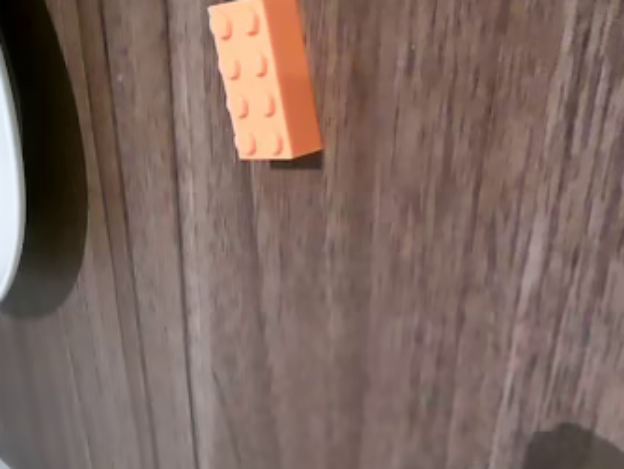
(1) What distance is the point at (x=253, y=303) from the camera at in centimetres?
Solution: Looking through the camera, the point at (x=253, y=303) is about 18.1 centimeters away.
(2) I need to know which is nearer the camera, the point at (x=387, y=42) or the point at (x=316, y=154).
Solution: When the point at (x=387, y=42) and the point at (x=316, y=154) are compared by distance to the camera, the closer is the point at (x=387, y=42).
(3) Between the point at (x=2, y=404) and the point at (x=458, y=400), which is further from where the shot was taken?
Solution: In this photo, of the point at (x=458, y=400) and the point at (x=2, y=404), the more distant one is the point at (x=2, y=404).
(4) Quick one: depth of the point at (x=402, y=174) in centimetres?
Solution: Relative to the camera, the point at (x=402, y=174) sits at a depth of 13.3 centimeters.
(5) I'd like to know the distance between the point at (x=387, y=42) and the point at (x=253, y=303). (in centimetres)
Solution: The distance separating the point at (x=387, y=42) and the point at (x=253, y=303) is roughly 8.4 centimeters.
(6) What's the camera's distance to the point at (x=62, y=432) in centimetres?
Solution: Seen from the camera, the point at (x=62, y=432) lies at a depth of 31.2 centimeters.
(7) How far do you reckon the point at (x=2, y=404) is from the point at (x=402, y=174) in centimetres?
Solution: The vector from the point at (x=2, y=404) to the point at (x=402, y=174) has a length of 30.8 centimeters.
